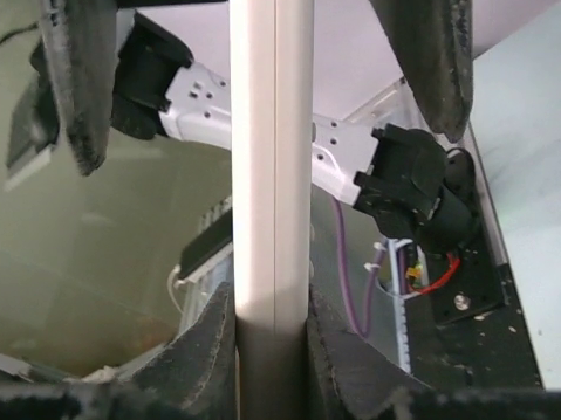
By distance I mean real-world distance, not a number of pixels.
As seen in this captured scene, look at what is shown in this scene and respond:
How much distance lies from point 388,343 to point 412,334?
3.3cm

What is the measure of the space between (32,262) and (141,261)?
1.017ft

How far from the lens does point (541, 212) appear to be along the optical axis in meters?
0.476

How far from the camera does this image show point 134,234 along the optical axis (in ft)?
4.849

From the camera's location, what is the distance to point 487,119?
0.589 meters

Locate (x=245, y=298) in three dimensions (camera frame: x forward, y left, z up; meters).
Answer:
(0.108, 0.008, -0.019)

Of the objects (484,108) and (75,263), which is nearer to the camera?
(484,108)

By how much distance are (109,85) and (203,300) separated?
0.795 meters

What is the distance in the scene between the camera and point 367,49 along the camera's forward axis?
73.2 cm

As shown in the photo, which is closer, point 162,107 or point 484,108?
point 162,107

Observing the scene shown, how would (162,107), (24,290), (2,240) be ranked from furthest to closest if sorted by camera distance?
1. (24,290)
2. (2,240)
3. (162,107)

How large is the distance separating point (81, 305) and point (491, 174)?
4.491 ft

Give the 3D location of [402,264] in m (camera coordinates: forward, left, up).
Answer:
(0.577, -0.139, -0.064)

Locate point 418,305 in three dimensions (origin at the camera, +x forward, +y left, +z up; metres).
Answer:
(0.527, -0.145, -0.101)

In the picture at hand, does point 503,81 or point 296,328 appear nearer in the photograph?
point 296,328

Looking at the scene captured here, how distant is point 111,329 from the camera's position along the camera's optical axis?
5.325 feet

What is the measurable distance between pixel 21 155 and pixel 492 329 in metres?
0.700

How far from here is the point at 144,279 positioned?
154.8 cm

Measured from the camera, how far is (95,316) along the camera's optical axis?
1.589 m

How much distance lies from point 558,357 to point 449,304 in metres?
0.113

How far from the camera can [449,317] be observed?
1.595 ft

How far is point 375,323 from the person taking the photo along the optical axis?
0.560 m

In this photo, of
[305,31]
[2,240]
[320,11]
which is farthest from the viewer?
[2,240]
